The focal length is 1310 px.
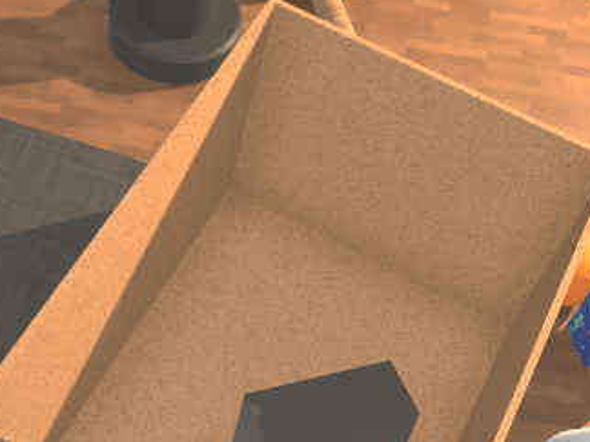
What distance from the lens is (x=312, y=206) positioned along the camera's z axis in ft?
3.433

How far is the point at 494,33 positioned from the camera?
4.091 feet

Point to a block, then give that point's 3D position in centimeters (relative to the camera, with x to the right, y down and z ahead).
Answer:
(321, 433), at (1.7, 13.9, 86.0)

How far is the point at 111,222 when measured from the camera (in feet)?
2.532

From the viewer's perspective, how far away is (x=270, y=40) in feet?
3.061

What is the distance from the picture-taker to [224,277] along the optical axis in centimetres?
102.6

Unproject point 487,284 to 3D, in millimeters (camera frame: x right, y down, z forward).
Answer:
(147, 49, 1021)

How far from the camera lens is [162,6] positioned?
109.3cm

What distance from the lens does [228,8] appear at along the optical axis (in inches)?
45.40

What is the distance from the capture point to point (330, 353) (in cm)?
100.4
